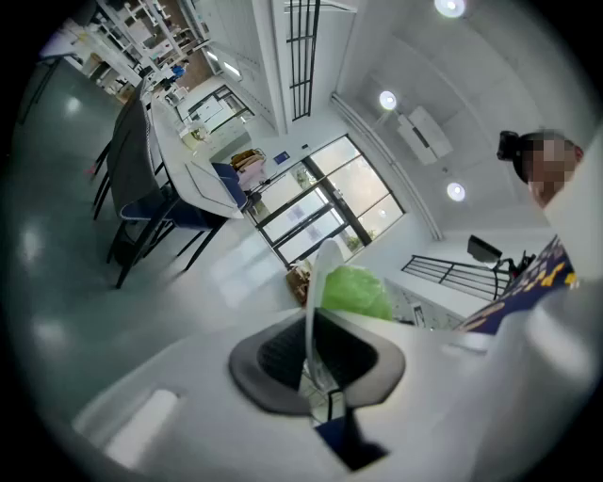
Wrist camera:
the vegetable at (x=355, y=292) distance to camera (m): 0.11
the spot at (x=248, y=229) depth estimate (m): 4.20
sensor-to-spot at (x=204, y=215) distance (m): 1.03
